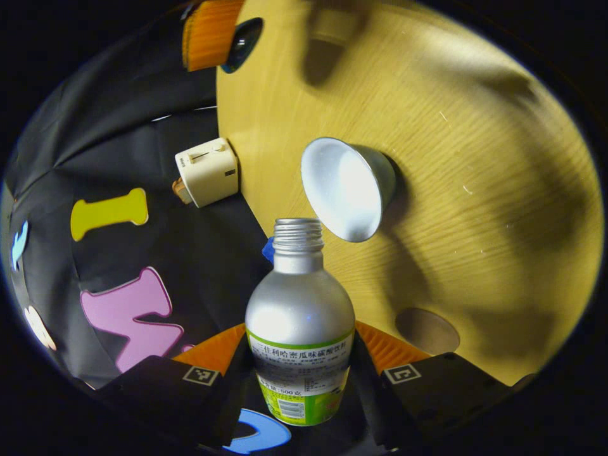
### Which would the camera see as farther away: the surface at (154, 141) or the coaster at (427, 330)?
The surface at (154, 141).

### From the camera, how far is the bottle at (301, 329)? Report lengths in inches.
3.1 in.

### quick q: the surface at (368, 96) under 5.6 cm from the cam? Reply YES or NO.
NO.

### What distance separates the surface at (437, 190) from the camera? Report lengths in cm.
9.6 cm.

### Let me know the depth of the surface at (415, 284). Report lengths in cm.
14.6 cm.

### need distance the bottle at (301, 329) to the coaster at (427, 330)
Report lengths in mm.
153 mm.

